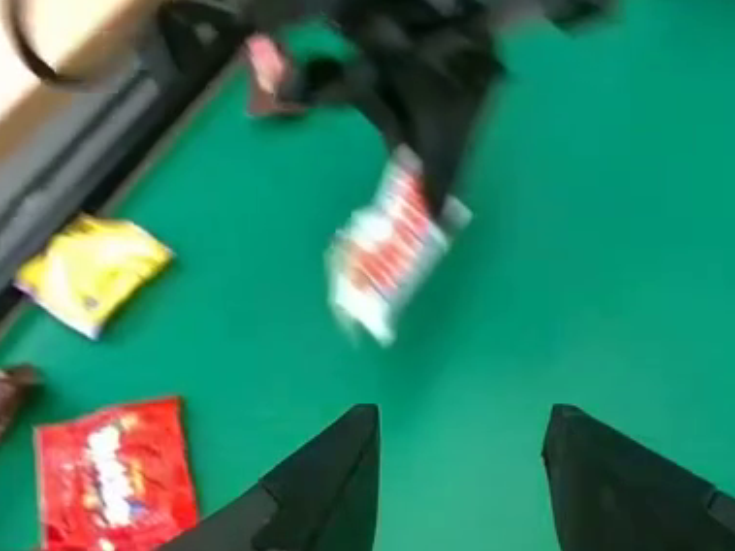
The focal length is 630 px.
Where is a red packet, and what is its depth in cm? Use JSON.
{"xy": [117, 493], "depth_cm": 29.3}
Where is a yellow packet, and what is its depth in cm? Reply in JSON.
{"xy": [95, 262], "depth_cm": 37.3}
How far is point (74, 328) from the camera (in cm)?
36.2
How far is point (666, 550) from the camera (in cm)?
6.3
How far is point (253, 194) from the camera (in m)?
0.411
